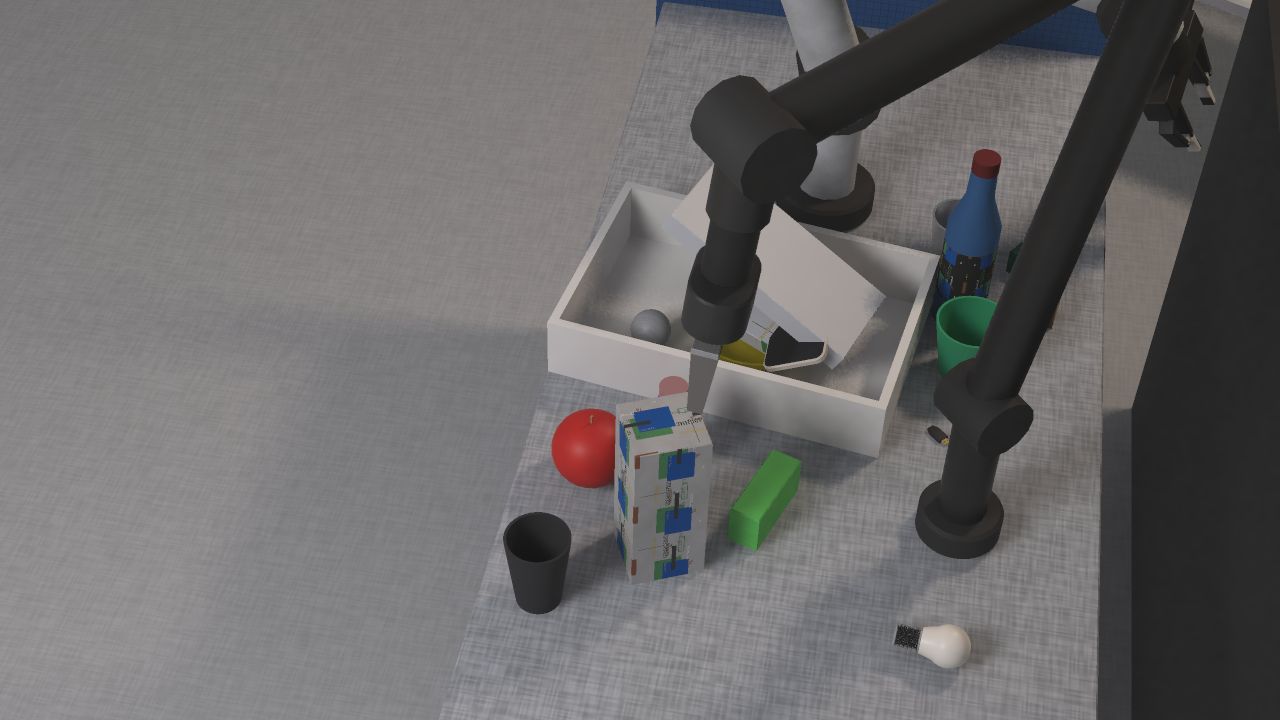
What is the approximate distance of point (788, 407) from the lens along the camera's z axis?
203.2cm

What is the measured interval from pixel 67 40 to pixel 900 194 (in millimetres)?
2002

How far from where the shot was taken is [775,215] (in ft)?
6.87

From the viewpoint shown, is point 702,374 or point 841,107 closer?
point 841,107

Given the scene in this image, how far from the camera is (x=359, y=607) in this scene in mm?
2721

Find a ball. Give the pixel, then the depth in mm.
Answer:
(651, 327), 2113 mm

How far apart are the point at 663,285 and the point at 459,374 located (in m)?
0.90

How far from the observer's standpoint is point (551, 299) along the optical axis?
10.473 ft

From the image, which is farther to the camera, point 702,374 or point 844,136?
point 844,136

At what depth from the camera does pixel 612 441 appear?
6.407ft

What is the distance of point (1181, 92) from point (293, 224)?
1.68 m

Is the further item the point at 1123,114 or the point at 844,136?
the point at 844,136

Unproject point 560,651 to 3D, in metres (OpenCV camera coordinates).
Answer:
(-0.077, 0.284, 1.847)

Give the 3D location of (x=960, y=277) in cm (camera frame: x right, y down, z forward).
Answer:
(35.9, -9.3, 212.6)

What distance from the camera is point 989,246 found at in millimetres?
2096

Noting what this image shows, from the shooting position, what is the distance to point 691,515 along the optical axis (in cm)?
185.5

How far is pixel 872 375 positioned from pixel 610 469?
13.75 inches

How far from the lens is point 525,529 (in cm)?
186.2

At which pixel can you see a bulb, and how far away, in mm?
(936, 643), 1821 mm
